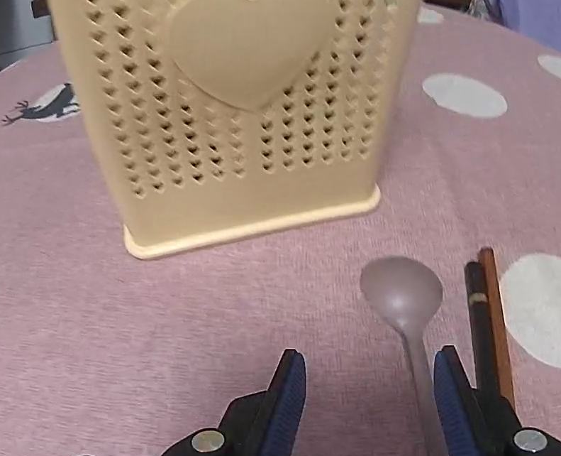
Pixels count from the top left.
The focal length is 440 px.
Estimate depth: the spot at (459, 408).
About 0.082 meters from the camera.
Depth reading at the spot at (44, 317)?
The depth is 0.182 meters.
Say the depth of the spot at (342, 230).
That's 0.212 meters.
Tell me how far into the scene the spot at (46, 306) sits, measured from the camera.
The depth is 0.186 meters.
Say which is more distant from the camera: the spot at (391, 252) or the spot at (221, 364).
The spot at (391, 252) is more distant.
